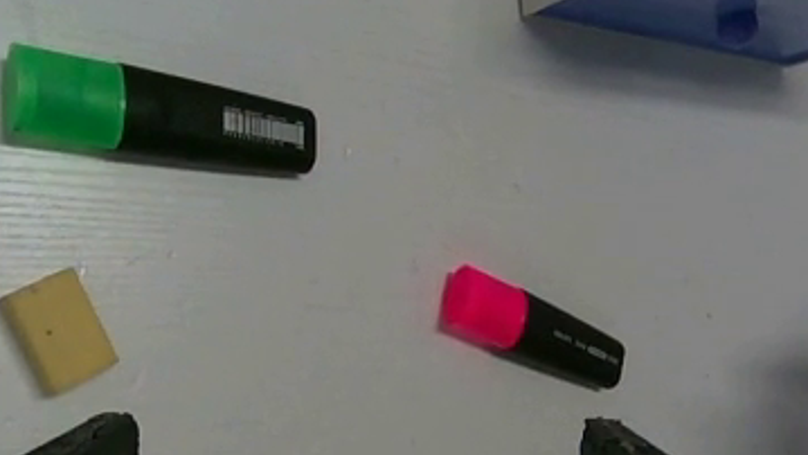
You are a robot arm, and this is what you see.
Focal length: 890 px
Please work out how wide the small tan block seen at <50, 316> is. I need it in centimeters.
2.3 cm.

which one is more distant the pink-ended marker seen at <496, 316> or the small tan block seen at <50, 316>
The pink-ended marker.

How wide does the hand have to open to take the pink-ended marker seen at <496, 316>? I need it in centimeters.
2.7 cm.

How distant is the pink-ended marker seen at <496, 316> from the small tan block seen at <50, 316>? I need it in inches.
6.9 in.

